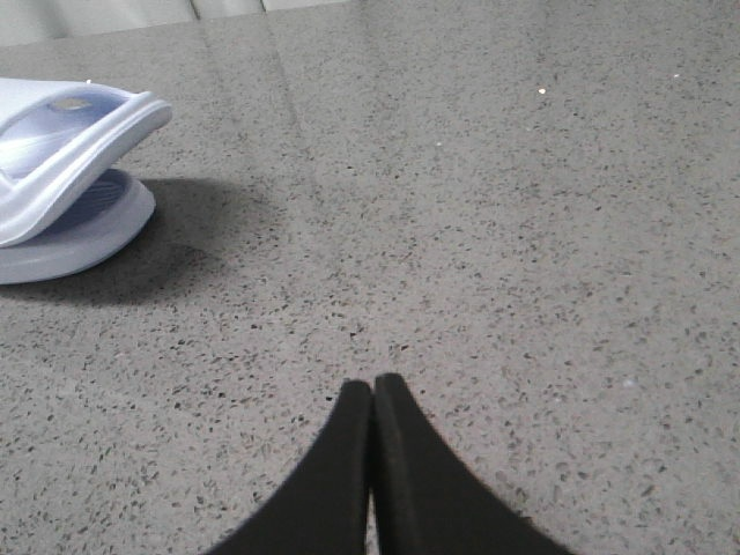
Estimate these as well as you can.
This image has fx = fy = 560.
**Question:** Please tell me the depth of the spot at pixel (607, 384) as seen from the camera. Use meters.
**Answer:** Close to 0.191 meters.

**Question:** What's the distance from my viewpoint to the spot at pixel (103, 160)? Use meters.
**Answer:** Around 0.230 meters.

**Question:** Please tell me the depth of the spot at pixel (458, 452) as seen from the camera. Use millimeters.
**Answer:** Somewhere near 183 millimeters.

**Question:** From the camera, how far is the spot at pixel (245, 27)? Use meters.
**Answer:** About 0.531 meters.

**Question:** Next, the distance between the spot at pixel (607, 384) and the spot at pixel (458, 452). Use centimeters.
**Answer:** Straight line: 5.5 centimeters.

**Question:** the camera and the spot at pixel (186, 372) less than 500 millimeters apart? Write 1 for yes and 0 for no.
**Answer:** 1

